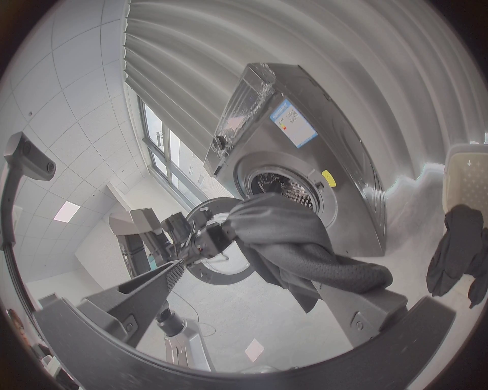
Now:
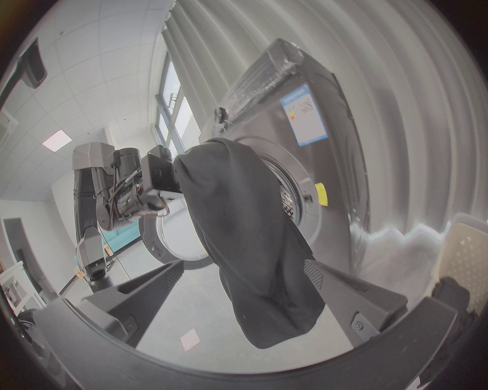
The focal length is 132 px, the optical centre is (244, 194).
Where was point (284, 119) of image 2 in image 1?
[278, 131]
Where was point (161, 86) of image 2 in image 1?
[144, 129]
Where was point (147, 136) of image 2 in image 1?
[149, 178]
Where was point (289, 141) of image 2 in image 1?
[288, 147]
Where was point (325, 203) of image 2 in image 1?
[334, 185]
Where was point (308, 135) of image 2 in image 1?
[302, 137]
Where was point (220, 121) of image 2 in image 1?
[222, 147]
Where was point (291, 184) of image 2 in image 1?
[301, 178]
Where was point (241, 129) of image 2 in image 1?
[243, 149]
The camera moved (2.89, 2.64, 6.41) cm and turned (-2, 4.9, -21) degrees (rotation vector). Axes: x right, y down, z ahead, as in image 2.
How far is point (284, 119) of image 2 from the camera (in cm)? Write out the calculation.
Match in image 1: (278, 131)
Lens distortion: too large to triangulate
Depth ≈ 26.3 cm
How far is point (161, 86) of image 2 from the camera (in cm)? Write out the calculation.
Match in image 1: (144, 129)
Lens distortion: too large to triangulate
Depth ≈ 195.7 cm
